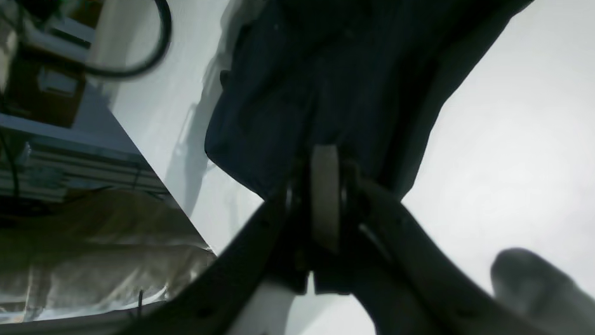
Which is nearer to the camera, would you say: the point at (x=336, y=56) or the table at (x=589, y=119)? table
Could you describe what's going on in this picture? A dark piece of fabric lies spread out on a plain white surface, seen from above at a tilted angle. Dark, blurry gripper parts reach in from the bottom of the view. Off to the left, past the edge of the surface, there is some rumpled greyish-beige material and some dark clutter.
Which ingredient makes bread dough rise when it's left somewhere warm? Yeast
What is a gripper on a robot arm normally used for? Grasping and moving objects
If you measured from the camera, would point (x=392, y=90) or point (x=328, y=116) be closer? point (x=392, y=90)
